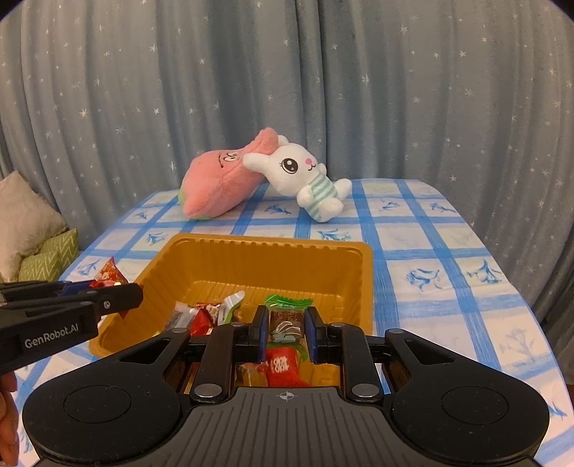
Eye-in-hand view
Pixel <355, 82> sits 21.0 inches from the camera.
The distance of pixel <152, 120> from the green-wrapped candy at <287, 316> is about 30.3 inches.
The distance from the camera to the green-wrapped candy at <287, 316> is 5.1 inches.
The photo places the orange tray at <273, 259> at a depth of 13.1 inches.
